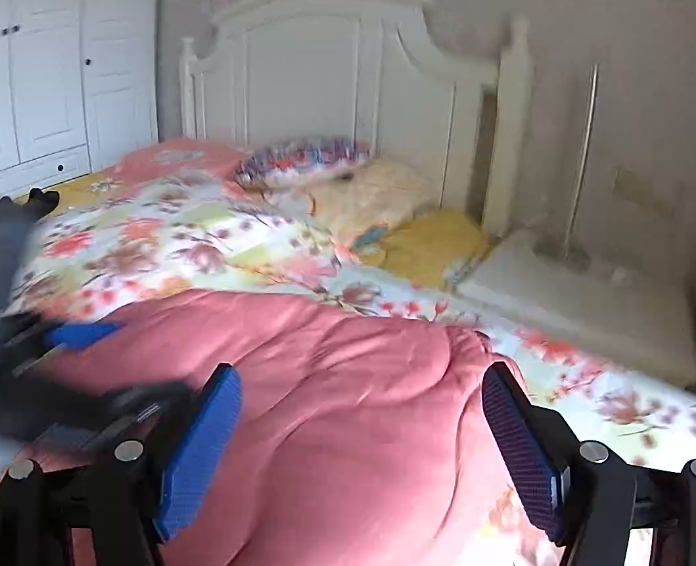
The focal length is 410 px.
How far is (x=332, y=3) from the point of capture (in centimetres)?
116.4

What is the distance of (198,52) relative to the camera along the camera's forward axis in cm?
174.4

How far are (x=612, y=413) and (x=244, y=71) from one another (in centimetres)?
177.5

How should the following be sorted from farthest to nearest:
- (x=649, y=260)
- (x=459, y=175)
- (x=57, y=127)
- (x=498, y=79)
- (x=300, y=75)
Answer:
(x=57, y=127), (x=300, y=75), (x=459, y=175), (x=498, y=79), (x=649, y=260)

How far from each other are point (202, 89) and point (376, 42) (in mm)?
1065

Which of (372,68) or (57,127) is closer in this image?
(372,68)

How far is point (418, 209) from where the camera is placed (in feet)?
3.388

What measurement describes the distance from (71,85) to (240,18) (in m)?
0.977

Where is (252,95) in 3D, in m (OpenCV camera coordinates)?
(-0.414, -0.799, 1.580)

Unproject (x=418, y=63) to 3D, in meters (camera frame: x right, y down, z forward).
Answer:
(0.209, -0.661, 1.087)

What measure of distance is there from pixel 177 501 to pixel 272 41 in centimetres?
167.7

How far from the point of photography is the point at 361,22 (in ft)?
3.723

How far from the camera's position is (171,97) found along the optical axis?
6.639ft

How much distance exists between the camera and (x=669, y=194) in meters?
0.798

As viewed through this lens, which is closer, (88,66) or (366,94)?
(366,94)

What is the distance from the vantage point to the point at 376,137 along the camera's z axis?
1272 mm

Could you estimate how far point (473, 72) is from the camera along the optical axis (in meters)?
0.995
